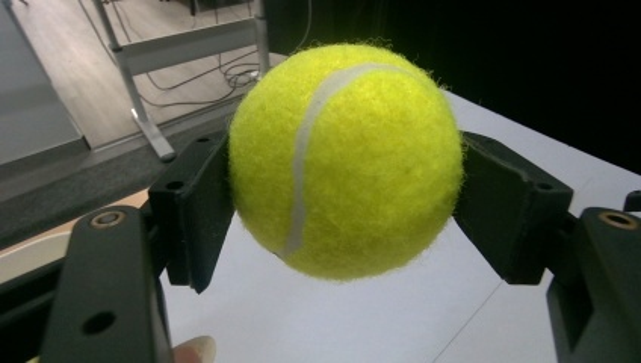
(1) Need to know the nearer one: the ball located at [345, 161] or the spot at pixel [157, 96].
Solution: The ball located at [345, 161].
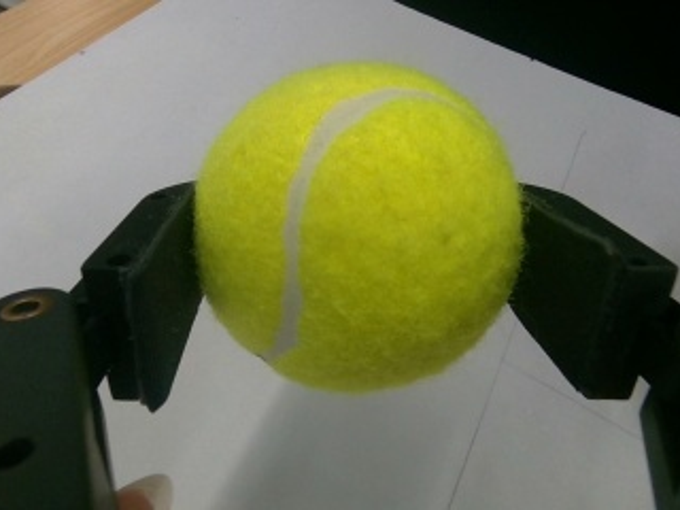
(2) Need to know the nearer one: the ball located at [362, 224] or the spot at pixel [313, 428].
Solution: The ball located at [362, 224].
